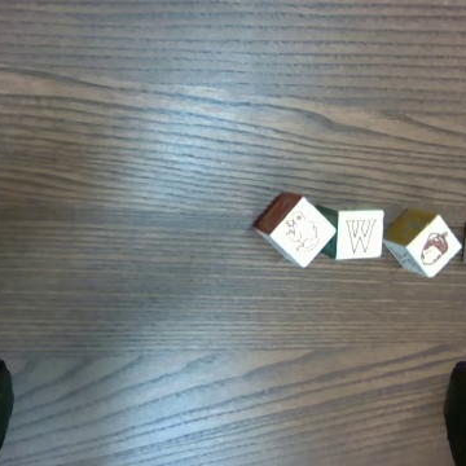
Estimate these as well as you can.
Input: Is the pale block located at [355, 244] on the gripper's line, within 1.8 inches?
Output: No
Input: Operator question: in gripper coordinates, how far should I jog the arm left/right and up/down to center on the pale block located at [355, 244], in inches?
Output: 3.1 inches right, then 1.7 inches down
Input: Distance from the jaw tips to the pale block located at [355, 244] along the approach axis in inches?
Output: 6.0 inches
